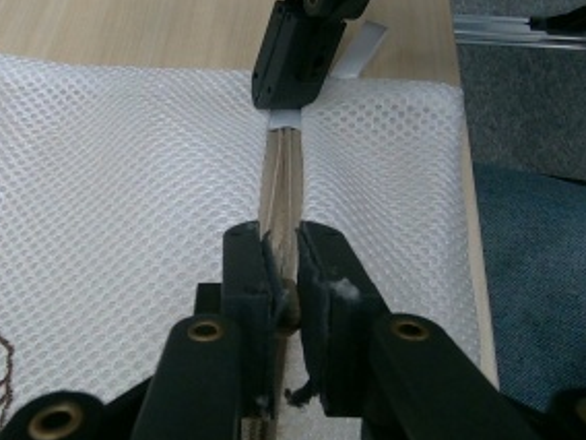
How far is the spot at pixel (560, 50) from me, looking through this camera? 1.194 meters
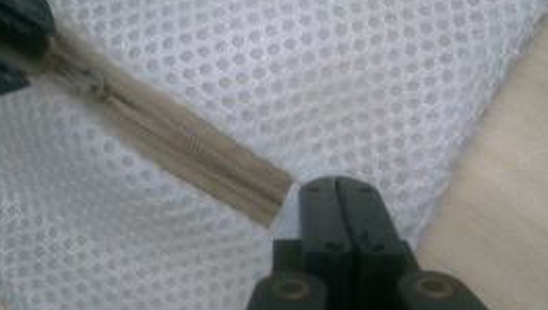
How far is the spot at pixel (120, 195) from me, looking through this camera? 0.117 meters
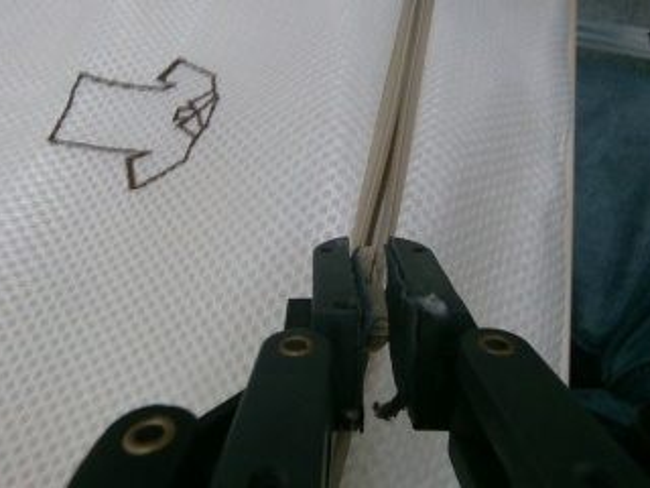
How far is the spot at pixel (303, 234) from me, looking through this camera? 0.159 meters
